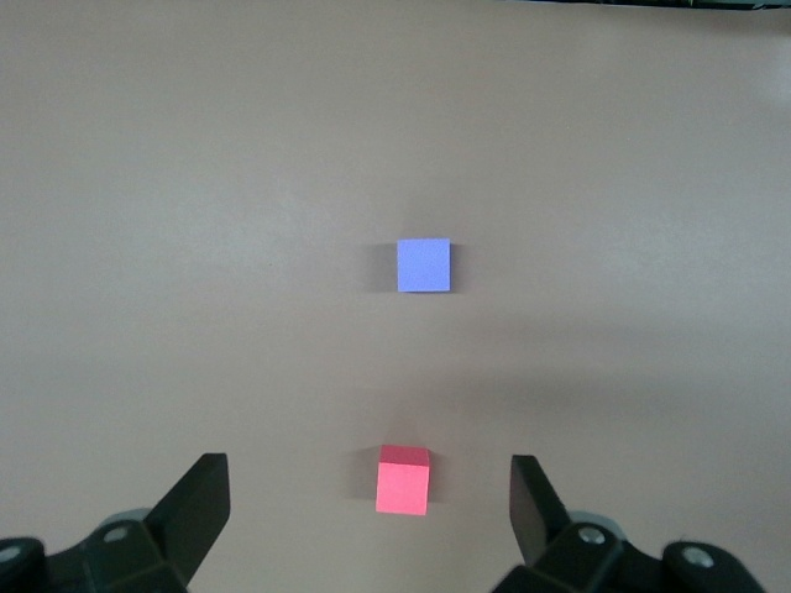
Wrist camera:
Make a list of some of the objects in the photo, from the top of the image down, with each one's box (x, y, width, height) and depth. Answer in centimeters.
- blue cube: [397, 238, 54, 55]; 55.5 cm
- pink cube: [376, 445, 53, 70]; 57.0 cm

